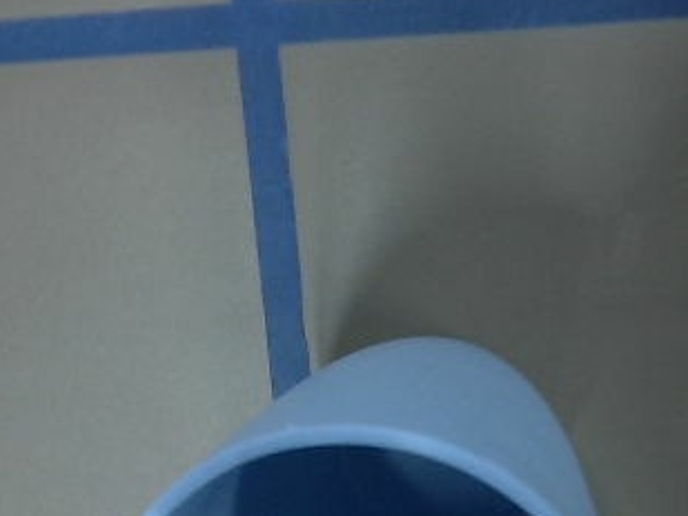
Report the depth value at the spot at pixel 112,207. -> 24.4 cm
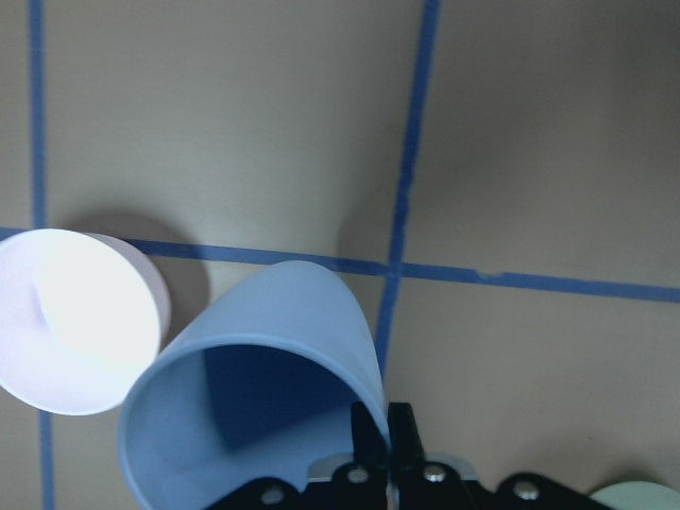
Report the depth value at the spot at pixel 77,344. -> 34.3 cm
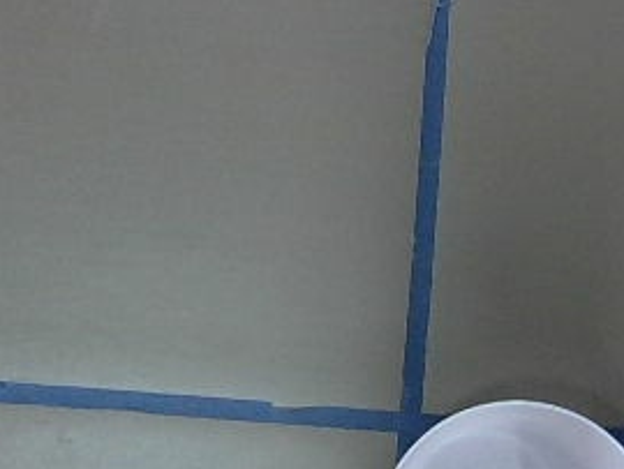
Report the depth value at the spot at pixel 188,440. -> 49.1 cm
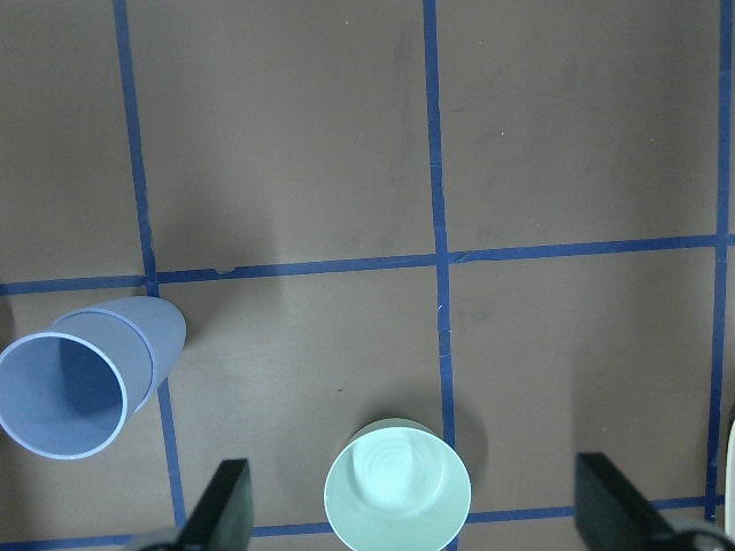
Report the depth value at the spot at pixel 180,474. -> 47.2 cm
